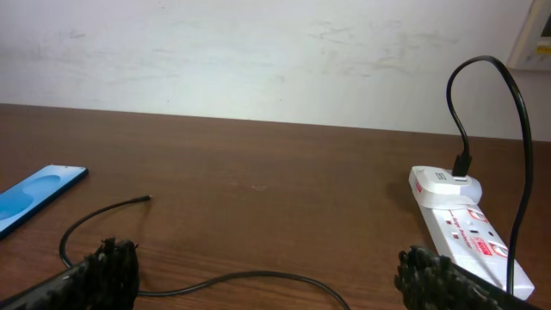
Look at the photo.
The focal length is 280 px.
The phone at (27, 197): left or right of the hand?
left
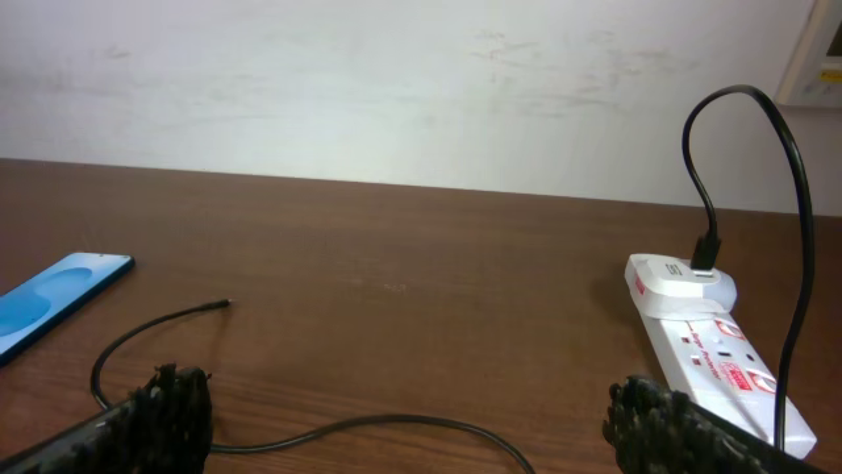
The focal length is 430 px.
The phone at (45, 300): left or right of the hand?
left
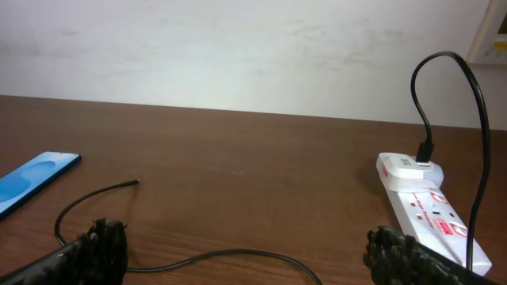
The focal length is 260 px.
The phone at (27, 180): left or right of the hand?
left
